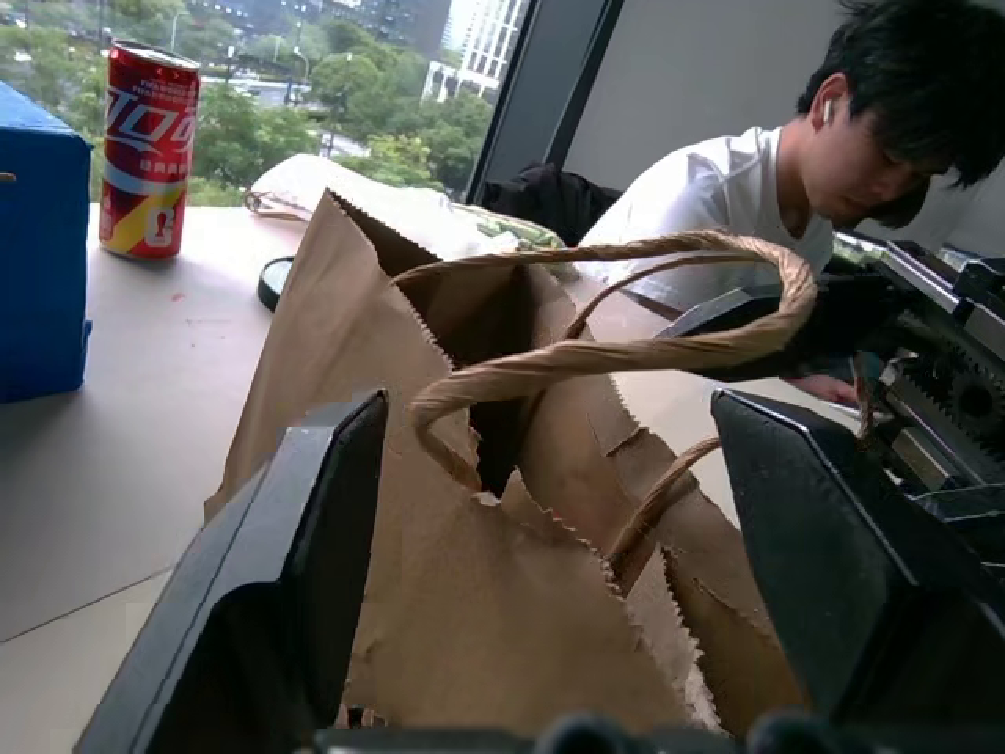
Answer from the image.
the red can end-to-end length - 14.1 cm
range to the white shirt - 88.3 cm
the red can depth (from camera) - 41.6 cm
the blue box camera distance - 26.1 cm
